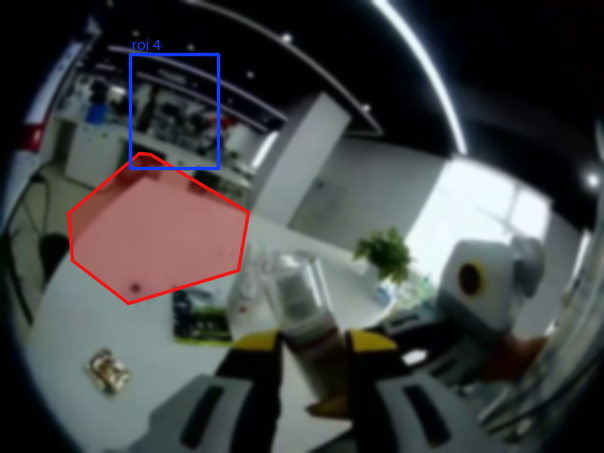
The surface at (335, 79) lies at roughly 2.13 metres from the camera.
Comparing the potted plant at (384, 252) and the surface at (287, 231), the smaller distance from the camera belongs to the potted plant at (384, 252).
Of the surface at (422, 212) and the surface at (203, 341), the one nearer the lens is the surface at (203, 341).
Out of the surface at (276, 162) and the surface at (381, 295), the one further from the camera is the surface at (276, 162).
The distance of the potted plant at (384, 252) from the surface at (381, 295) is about 0.27 metres.
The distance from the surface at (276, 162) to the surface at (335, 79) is 1.51 metres.
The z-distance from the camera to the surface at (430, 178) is 2.42 metres.
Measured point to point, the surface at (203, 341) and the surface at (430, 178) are 3.07 metres apart.
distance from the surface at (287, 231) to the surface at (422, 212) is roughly 2.06 metres
